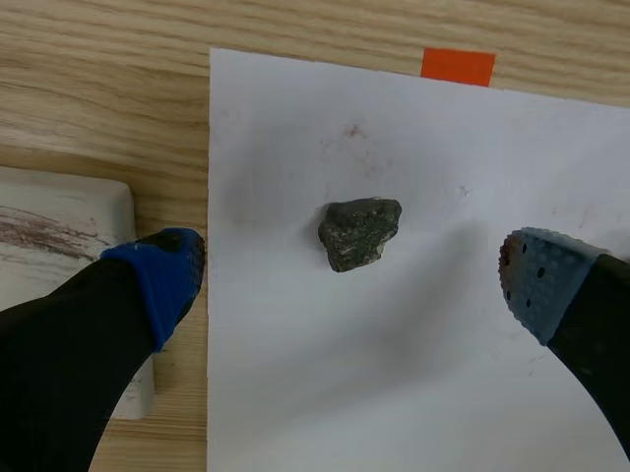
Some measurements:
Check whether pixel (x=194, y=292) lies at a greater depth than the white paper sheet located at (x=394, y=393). No
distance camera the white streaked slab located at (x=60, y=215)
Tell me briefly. Roughly 4.4 inches from the viewpoint.
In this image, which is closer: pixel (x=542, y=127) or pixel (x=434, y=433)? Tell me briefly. Pixel (x=542, y=127) sits closer.
